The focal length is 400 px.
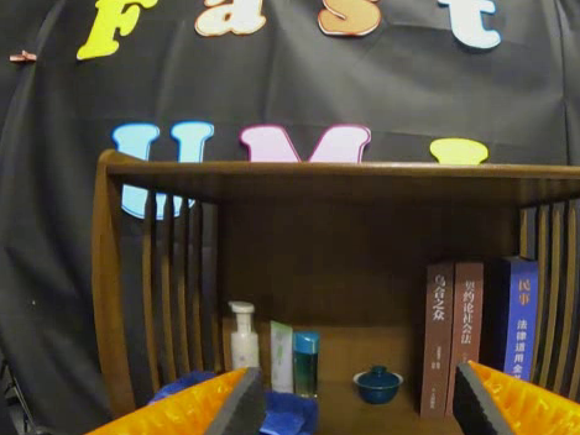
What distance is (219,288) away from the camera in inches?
28.11

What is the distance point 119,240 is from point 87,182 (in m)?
0.825

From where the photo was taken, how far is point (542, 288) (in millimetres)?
491

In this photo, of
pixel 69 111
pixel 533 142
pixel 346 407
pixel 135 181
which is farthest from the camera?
pixel 69 111

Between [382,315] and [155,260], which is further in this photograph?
[382,315]

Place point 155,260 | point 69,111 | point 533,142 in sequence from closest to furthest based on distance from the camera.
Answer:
point 155,260, point 533,142, point 69,111

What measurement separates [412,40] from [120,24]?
0.991 m

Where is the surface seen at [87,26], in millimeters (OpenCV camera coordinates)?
(-770, -757, 1168)

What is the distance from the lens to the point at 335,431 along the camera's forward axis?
476 millimetres

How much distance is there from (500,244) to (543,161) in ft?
1.903

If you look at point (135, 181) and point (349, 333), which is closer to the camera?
point (135, 181)

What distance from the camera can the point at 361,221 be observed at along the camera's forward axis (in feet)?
2.236

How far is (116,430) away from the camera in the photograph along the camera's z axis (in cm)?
9.4

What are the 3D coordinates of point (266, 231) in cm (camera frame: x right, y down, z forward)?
(-4.3, 2.9, 71.9)

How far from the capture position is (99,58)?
1.148 meters

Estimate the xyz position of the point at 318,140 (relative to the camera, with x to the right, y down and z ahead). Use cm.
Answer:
(7.3, -23.9, 107.4)

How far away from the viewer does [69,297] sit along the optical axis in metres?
1.092

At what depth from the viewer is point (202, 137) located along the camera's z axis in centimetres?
110.4

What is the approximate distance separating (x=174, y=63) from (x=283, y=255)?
0.828m

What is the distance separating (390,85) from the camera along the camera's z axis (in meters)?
1.074

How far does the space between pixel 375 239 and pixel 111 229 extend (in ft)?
1.423

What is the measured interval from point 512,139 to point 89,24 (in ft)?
4.899

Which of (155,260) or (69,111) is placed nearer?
(155,260)
